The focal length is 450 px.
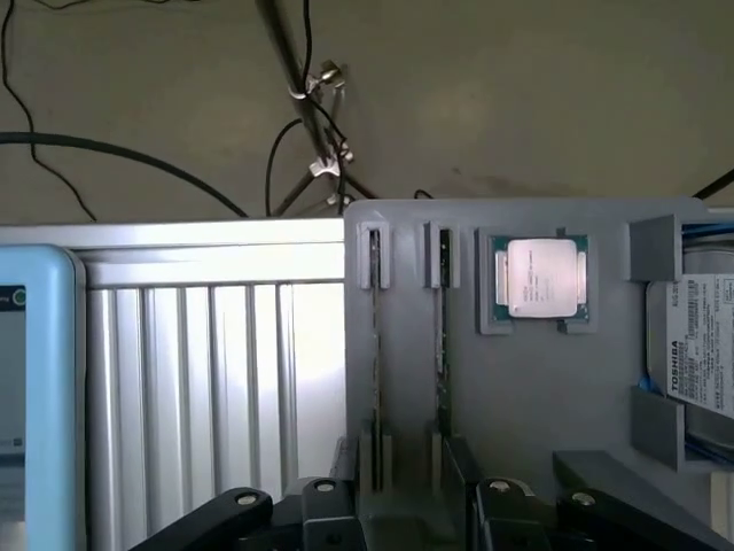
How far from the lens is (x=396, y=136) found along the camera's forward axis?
111.0 cm

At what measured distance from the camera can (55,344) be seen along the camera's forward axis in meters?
0.225

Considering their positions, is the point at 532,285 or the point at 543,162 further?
the point at 543,162

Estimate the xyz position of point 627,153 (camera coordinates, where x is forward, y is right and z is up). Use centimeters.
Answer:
(112.1, 65.6, 32.0)

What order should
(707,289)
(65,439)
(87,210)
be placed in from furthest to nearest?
1. (87,210)
2. (65,439)
3. (707,289)

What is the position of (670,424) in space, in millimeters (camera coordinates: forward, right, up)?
(223, 152, -72)

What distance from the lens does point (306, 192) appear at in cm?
105.6

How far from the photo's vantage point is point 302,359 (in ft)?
0.857

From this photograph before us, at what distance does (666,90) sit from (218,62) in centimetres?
112.6

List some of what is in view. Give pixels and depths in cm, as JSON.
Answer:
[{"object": "processor", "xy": [541, 279], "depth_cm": 24.1}, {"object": "hard drive", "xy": [700, 346], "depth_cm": 20.9}, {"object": "ram", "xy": [444, 347], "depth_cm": 24.7}, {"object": "grey holder", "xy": [551, 402], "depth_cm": 25.5}]

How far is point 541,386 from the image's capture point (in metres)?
0.255

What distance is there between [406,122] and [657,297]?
0.961m

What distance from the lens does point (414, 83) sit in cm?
111.2

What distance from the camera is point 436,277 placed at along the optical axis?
233mm

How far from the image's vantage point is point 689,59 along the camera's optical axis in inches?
44.17

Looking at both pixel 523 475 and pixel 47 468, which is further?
pixel 523 475

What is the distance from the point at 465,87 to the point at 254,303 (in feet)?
3.388

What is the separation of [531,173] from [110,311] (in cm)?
106.4
